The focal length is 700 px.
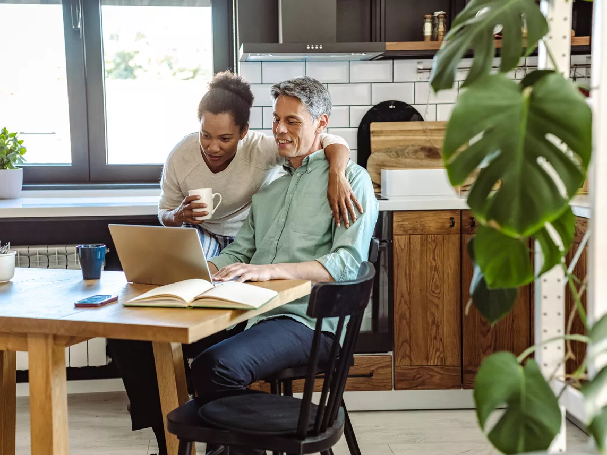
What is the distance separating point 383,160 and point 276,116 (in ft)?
3.85

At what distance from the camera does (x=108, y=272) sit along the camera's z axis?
2107mm

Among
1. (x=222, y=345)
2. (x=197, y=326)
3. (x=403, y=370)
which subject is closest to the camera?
(x=197, y=326)

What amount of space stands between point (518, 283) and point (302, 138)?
4.50 feet

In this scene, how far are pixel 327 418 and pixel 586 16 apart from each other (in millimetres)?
2798

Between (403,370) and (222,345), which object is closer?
(222,345)

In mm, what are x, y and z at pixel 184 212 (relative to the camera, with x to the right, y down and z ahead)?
(-385, -48, 2252)

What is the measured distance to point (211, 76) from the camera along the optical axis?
364 cm

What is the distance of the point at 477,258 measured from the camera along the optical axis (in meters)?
1.08

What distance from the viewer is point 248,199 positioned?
2.68 meters

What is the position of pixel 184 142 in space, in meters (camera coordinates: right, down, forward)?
(-0.47, -0.33, 2.73)

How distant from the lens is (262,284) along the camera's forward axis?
187 centimetres

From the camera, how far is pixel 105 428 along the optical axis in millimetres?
2912

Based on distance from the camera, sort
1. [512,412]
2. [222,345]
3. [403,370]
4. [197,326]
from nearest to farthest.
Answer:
[512,412]
[197,326]
[222,345]
[403,370]

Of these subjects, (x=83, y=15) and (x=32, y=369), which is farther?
(x=83, y=15)

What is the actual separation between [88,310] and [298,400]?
0.58 metres

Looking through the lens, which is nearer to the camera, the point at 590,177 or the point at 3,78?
the point at 590,177

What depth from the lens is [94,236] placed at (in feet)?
10.8

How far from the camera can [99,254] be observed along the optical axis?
200cm

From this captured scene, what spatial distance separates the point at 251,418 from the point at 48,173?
7.83ft

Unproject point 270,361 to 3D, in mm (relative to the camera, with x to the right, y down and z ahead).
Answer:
(-93, 377, 1973)

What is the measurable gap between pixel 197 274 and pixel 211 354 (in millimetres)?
249

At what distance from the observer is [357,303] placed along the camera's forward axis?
1.58 metres
